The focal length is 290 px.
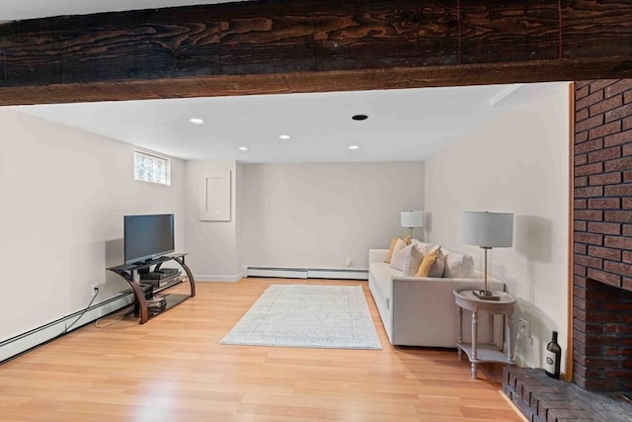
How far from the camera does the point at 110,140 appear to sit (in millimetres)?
3609

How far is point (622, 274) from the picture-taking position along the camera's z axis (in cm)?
155

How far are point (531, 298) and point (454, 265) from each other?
68 centimetres

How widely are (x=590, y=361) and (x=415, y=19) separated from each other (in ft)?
7.36

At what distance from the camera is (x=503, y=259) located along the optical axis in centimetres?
275

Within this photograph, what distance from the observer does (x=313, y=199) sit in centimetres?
542

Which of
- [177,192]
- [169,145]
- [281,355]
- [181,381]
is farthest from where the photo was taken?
[177,192]

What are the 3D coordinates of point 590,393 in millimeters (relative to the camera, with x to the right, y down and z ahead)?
(1688, 1125, 1761)

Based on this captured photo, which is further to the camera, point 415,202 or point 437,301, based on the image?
point 415,202

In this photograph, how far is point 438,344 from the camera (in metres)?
2.69

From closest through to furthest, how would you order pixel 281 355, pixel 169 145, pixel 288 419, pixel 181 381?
pixel 288 419 < pixel 181 381 < pixel 281 355 < pixel 169 145

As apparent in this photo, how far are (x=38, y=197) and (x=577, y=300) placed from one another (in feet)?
14.8

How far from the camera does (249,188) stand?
5.51 metres

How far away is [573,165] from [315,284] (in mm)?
3845

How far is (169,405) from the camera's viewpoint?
1.97 m

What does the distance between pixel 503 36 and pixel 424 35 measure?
0.86 feet

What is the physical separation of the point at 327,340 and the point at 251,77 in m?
2.58

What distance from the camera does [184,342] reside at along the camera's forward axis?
9.41 feet

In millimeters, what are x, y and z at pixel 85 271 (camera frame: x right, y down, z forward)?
(-2627, 686, 3256)

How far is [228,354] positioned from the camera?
2.63m

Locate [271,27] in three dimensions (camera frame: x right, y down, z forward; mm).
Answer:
(-166, -678, 1055)

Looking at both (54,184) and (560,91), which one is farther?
(54,184)

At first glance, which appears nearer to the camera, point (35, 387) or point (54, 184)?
point (35, 387)
